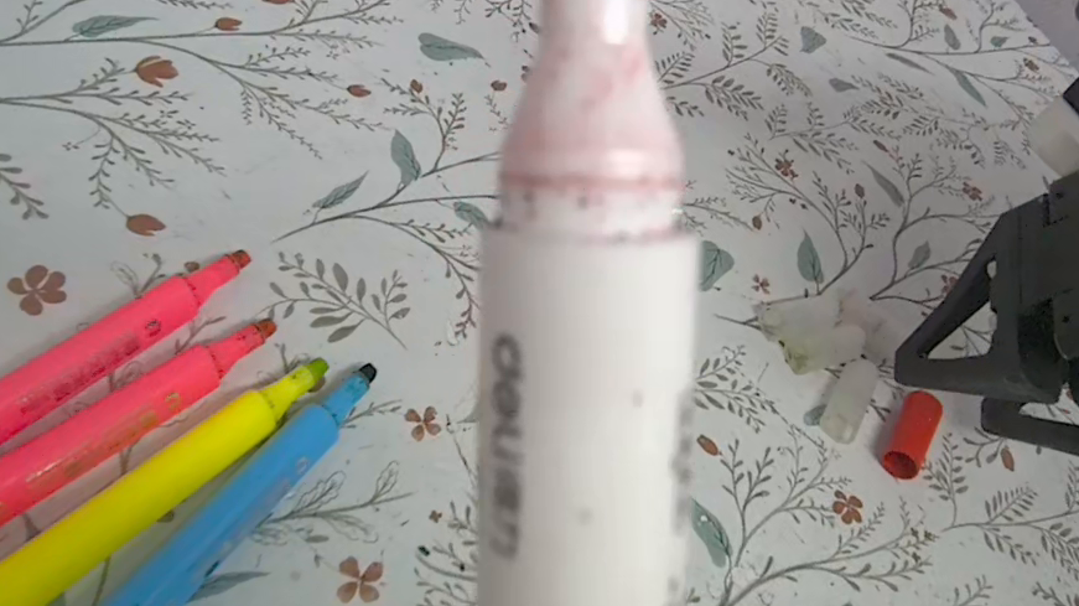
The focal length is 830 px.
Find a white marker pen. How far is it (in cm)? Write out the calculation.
Position in the image: (590, 438)
Edge pixels: (477, 414), (684, 419)
Span in pixels = √((684 - 477)² + (419 - 414)²) = 207 px
Physical span ≈ 1.4 cm
Distance = focal length · physical span / span in pixels = 830 · 1.4 / 207 = 5.6 cm
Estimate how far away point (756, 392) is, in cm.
35.2
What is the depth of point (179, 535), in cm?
23.1
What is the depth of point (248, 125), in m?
0.337
